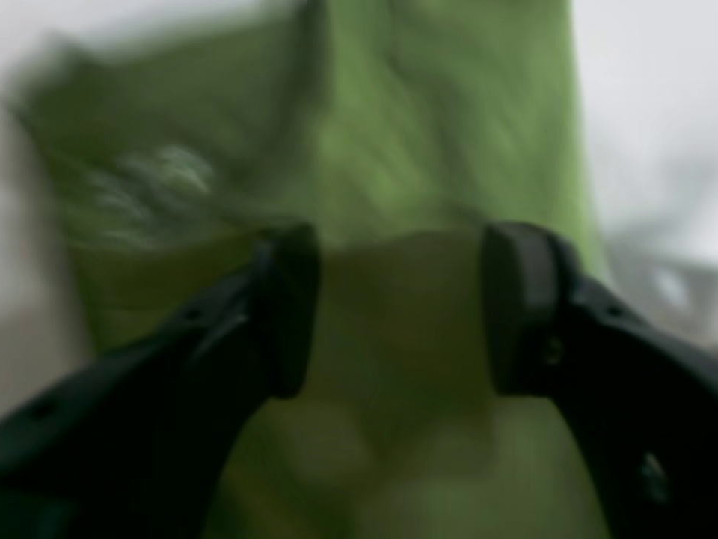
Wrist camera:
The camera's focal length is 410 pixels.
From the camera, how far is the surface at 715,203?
153 mm
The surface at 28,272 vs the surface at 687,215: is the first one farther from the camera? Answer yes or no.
yes
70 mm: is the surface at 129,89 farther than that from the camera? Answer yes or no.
yes
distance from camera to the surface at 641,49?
157 mm
